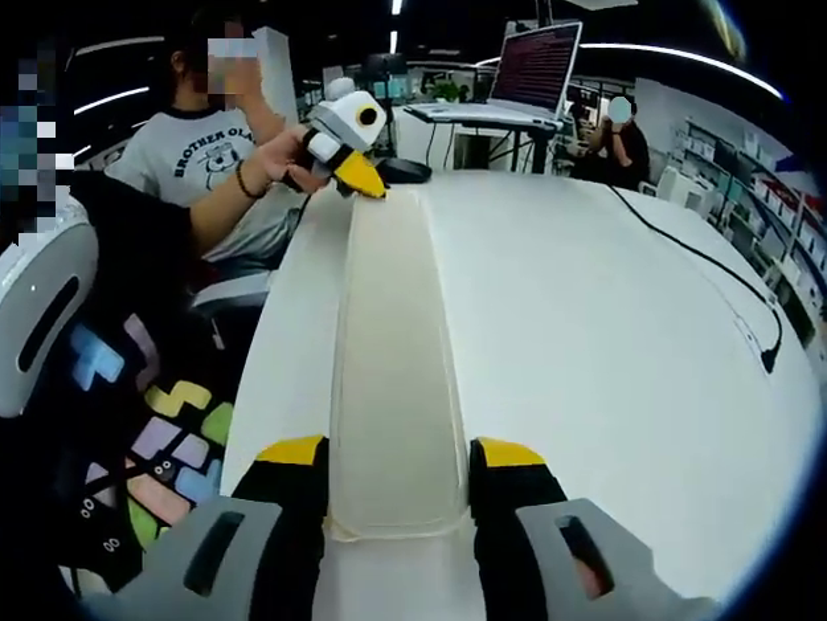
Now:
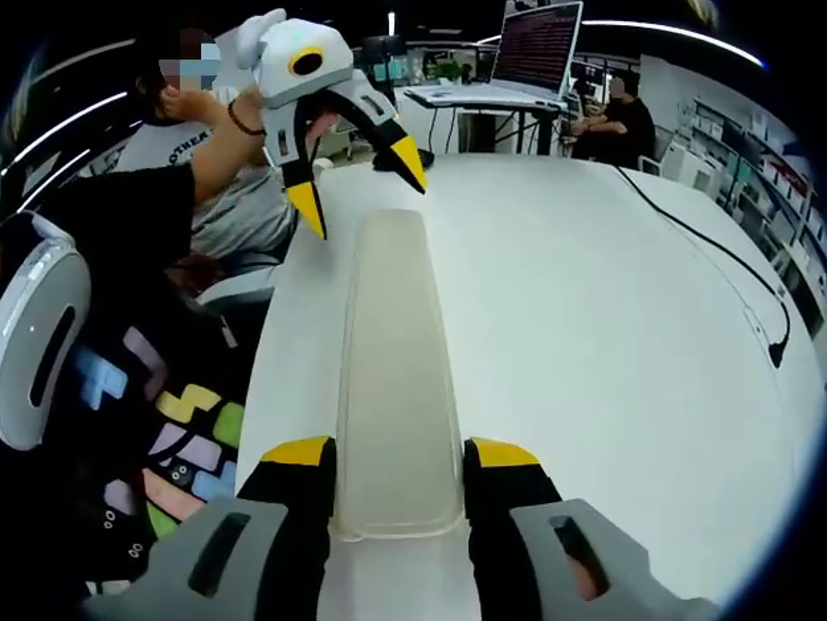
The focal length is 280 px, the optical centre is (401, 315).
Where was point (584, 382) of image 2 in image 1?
[582, 384]
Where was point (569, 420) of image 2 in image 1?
[569, 421]
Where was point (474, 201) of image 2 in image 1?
[472, 214]
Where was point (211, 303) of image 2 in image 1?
[204, 305]
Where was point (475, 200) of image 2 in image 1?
[473, 213]
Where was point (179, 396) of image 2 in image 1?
[168, 391]
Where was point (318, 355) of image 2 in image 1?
[314, 354]
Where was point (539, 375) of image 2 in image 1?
[537, 377]
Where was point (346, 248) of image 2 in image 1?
[344, 253]
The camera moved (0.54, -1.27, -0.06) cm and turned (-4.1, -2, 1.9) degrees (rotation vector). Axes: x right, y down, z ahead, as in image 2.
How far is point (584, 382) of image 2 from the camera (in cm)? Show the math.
Same point in image 1: (582, 384)
Lens distortion: too large to triangulate
Depth ~ 14.9 cm
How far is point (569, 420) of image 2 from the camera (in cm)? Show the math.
Same point in image 1: (569, 421)
Lens distortion: too large to triangulate
Depth ~ 13.5 cm
